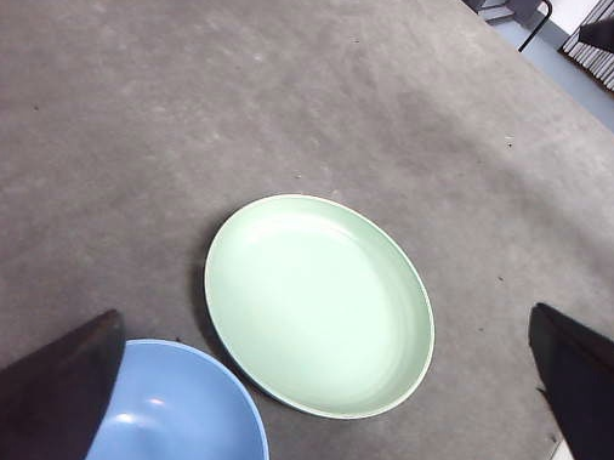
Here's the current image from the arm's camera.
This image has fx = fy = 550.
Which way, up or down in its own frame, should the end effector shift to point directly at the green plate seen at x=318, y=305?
down
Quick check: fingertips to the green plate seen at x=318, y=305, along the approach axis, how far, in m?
around 0.294 metres
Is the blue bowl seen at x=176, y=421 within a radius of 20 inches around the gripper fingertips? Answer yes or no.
yes
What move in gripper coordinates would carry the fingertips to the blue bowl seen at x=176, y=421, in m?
left 0.099 metres, down 0.192 metres and forward 0.174 metres
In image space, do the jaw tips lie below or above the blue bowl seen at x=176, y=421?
above
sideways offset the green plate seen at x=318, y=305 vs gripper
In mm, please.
left 10 millimetres
